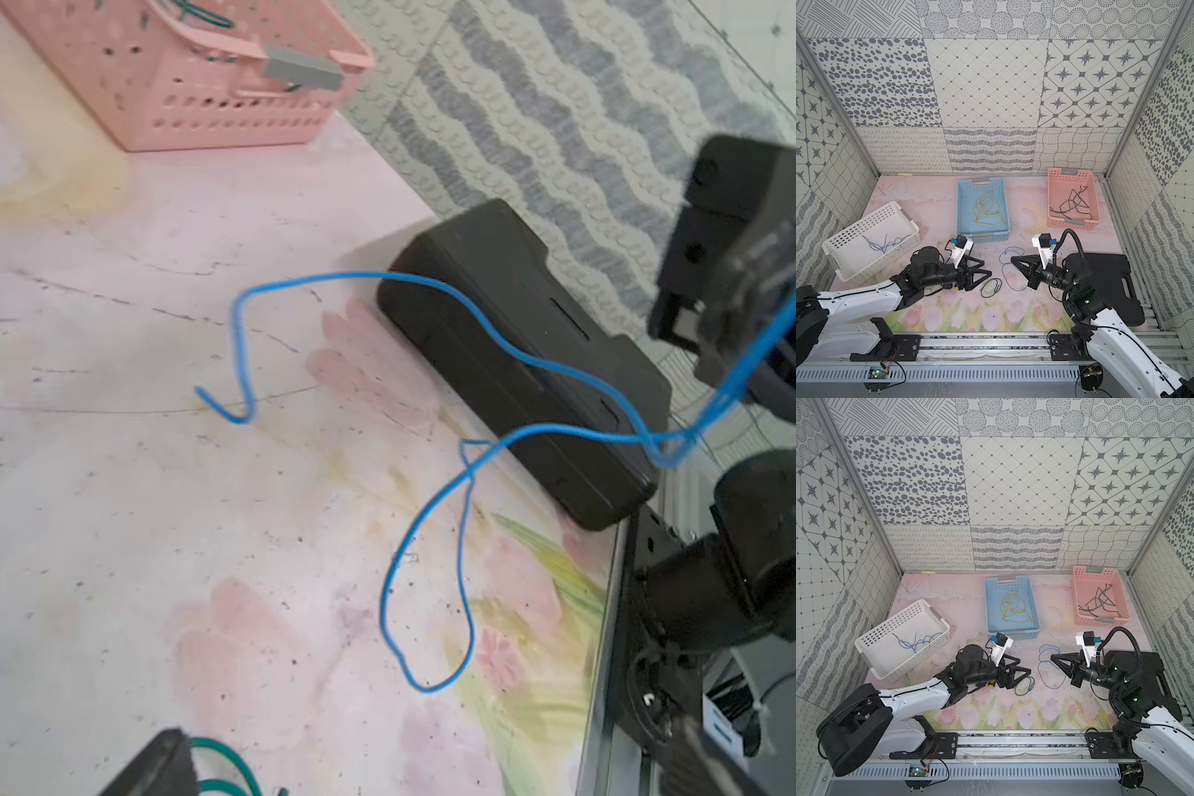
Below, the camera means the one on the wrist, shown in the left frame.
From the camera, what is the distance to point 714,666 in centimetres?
39.4

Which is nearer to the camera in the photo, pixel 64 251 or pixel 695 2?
pixel 64 251

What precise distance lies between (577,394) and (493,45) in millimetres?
378

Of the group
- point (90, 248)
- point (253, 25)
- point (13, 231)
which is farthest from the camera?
point (253, 25)

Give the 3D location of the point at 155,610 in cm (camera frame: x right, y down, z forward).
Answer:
(-8.9, 7.4, 22.7)

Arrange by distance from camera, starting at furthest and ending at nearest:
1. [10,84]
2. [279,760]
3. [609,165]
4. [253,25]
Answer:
[609,165] > [253,25] > [10,84] > [279,760]

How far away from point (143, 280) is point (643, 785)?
1.185ft

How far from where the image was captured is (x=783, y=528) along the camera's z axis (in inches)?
12.08

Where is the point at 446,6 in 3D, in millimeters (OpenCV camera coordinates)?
(50, -357, 603)

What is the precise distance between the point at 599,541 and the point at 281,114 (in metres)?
0.37

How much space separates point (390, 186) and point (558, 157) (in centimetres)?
18.1

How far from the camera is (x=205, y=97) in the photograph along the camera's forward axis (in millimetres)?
378

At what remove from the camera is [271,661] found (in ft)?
0.79

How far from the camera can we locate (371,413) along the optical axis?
1.198ft

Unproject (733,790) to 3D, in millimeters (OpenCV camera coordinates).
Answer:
(43, 47, 74)

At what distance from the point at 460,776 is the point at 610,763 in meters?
0.10

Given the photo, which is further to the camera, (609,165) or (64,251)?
(609,165)

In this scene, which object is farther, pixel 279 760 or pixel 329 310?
pixel 329 310

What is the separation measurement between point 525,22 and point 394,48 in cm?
13.8

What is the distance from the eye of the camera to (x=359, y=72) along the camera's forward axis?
0.47 meters

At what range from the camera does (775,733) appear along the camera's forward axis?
399 millimetres

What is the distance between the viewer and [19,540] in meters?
0.22

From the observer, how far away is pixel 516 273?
457 millimetres
